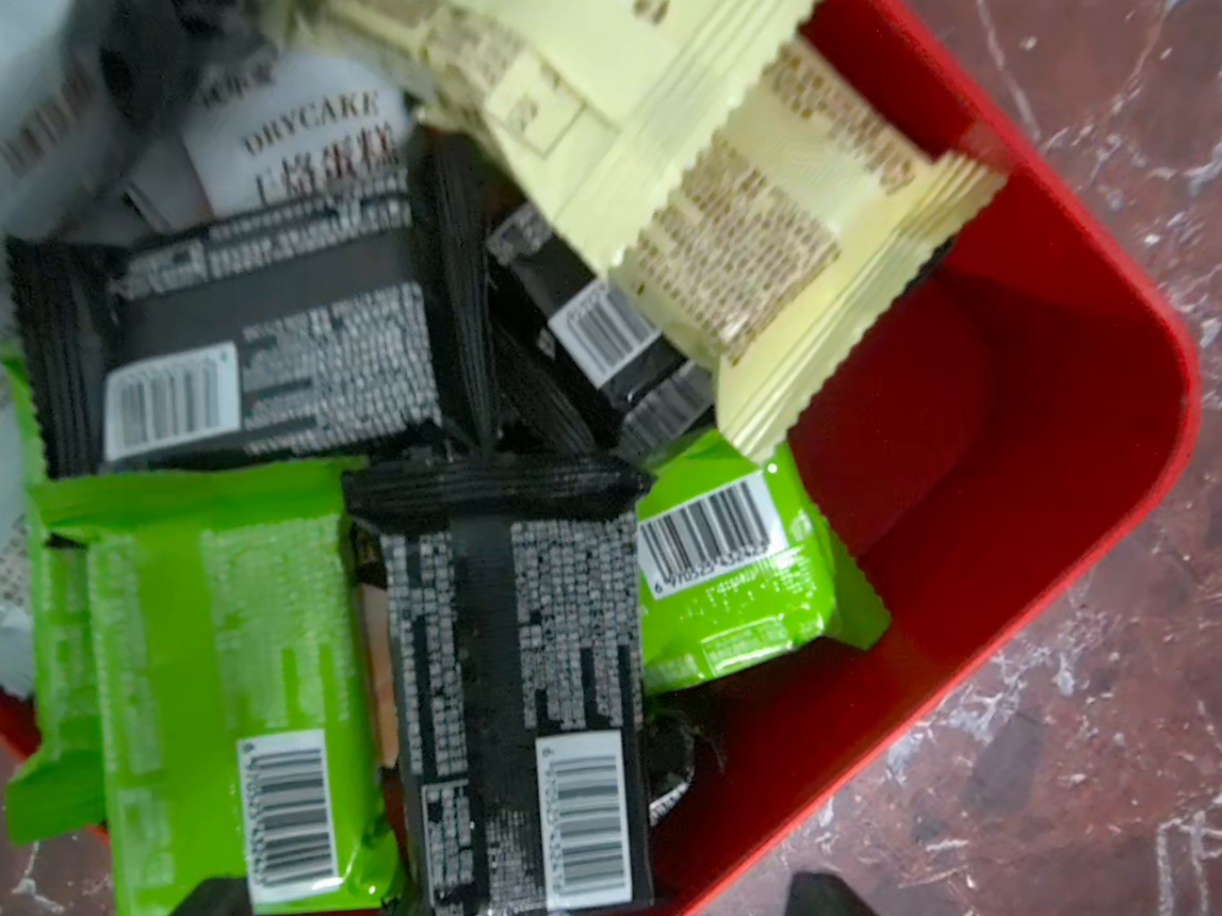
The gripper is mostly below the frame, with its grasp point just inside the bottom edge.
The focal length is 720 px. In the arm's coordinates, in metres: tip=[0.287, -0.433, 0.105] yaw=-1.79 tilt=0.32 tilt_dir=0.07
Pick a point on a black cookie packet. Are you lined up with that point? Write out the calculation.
Black cookie packet: pixel (287, 331)
Spot straight below the gripper: (530, 792)
Offset right in the image ≈ -0.042 m
Offset up in the image ≈ 0.072 m
Image right, in the arm's axes = (cos(yaw), sin(yaw)) = (cos(-1.79), sin(-1.79)) = (-0.217, -0.976)
Image up, in the arm's axes = (-sin(yaw), cos(yaw)) = (0.976, -0.217)
Move = offset right × image right + offset up × image up = -0.042 × (-0.217, -0.976) + 0.072 × (0.976, -0.217) = (0.079, 0.025) m
Goal = tip + move = (0.287, -0.433) + (0.079, 0.025) = (0.366, -0.408) m
Length of the move = √(0.079² + 0.025²) = 0.083 m
Lined up (within 0.02 m)? 0.083 ≥ 0.02, so no
